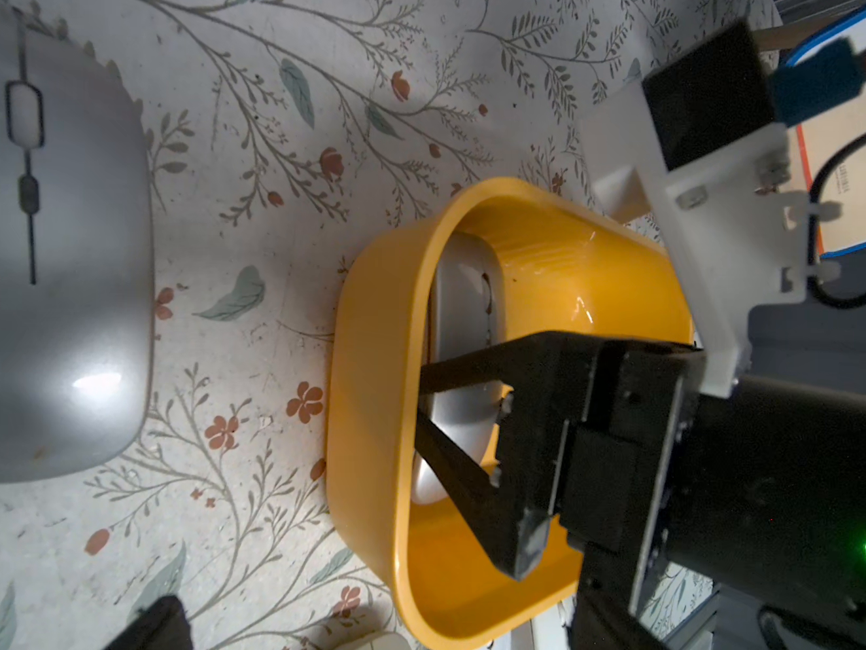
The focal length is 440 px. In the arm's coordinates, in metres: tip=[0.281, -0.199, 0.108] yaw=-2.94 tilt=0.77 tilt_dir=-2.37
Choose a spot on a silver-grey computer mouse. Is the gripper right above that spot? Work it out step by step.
Silver-grey computer mouse: pixel (0, 131)
Where the gripper would land: (223, 493)
Error right in the picture ≈ -0.058 m
Error up in the picture ≈ 0.102 m
Picture right, in the arm's axes = (cos(yaw), sin(yaw)) = (cos(-2.94), sin(-2.94)) = (-0.980, -0.200)
Picture up, in the arm's axes = (-sin(yaw), cos(yaw)) = (0.200, -0.980)
Move = error right × picture right + error up × picture up = -0.058 × (-0.980, -0.200) + 0.102 × (0.200, -0.980) = (0.077, -0.088) m
Goal = tip + move = (0.281, -0.199) + (0.077, -0.088) = (0.358, -0.287) m
Length of the move = √(0.077² + (-0.088)²) = 0.117 m
Lined up (within 0.02 m)? 0.117 ≥ 0.02, so no
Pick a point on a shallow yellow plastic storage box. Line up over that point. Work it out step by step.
Shallow yellow plastic storage box: pixel (589, 278)
Where the gripper would land: (223, 493)
Error right in the picture ≈ 0.225 m
Error up in the picture ≈ 0.087 m
Picture right, in the arm's axes = (cos(yaw), sin(yaw)) = (cos(-2.94), sin(-2.94)) = (-0.980, -0.200)
Picture up, in the arm's axes = (-sin(yaw), cos(yaw)) = (0.200, -0.980)
Move = error right × picture right + error up × picture up = 0.225 × (-0.980, -0.200) + 0.087 × (0.200, -0.980) = (-0.203, -0.130) m
Goal = tip + move = (0.281, -0.199) + (-0.203, -0.130) = (0.078, -0.329) m
Length of the move = √((-0.203)² + (-0.130)²) = 0.241 m
Already lined up (within 0.02 m)? 0.241 ≥ 0.02, so no
